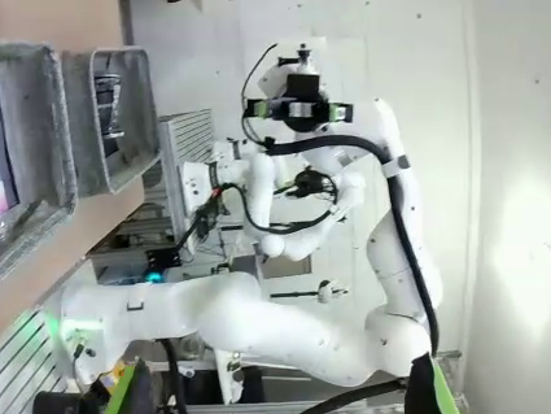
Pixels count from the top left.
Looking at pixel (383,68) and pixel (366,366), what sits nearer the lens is pixel (366,366).
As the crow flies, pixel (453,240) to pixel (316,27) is 6.9 feet.
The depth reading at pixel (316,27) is 11.2 feet.
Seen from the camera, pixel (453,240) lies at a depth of 12.7 feet.
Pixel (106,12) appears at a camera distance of 2.8 feet.
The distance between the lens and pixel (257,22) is 11.2 feet.
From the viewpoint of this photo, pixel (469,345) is 13.3 feet away.
